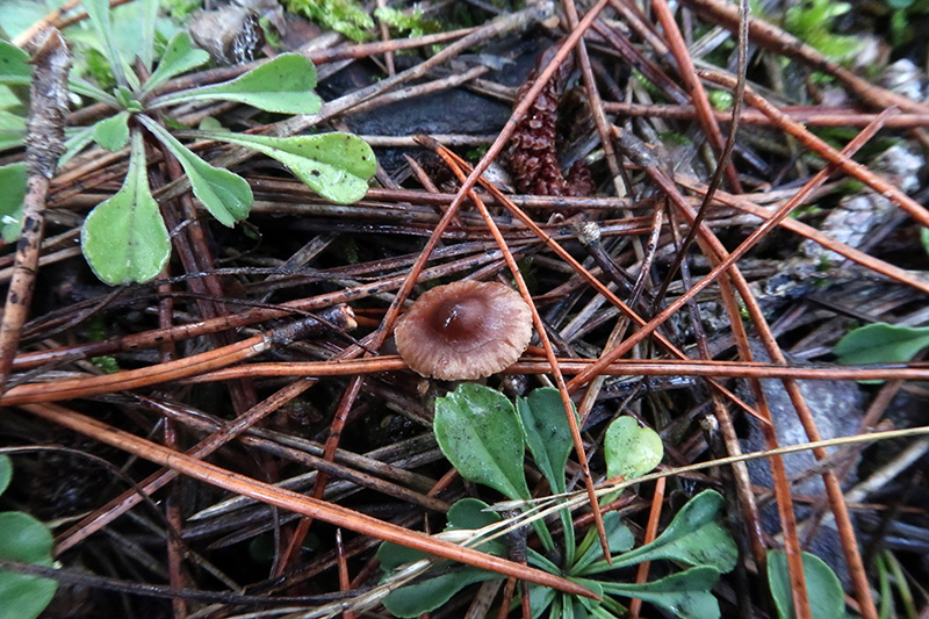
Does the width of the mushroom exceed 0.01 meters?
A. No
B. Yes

B. Yes

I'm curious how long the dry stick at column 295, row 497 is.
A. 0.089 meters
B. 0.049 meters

A. 0.089 meters

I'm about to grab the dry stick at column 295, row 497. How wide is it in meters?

0.002 meters

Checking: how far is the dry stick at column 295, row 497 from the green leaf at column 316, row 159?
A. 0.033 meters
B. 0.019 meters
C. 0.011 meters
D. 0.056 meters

D. 0.056 meters

